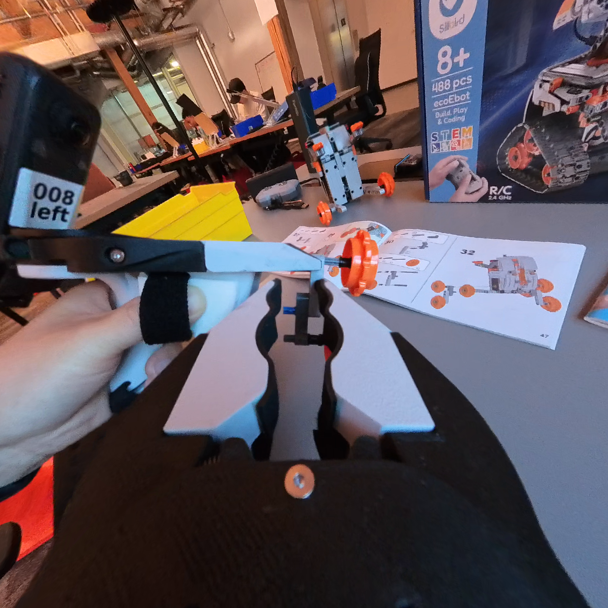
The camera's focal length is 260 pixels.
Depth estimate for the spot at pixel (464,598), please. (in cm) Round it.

4 cm

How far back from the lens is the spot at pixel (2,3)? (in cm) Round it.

397 cm

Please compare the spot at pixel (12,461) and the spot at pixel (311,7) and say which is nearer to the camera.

the spot at pixel (12,461)

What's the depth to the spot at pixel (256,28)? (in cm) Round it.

487 cm

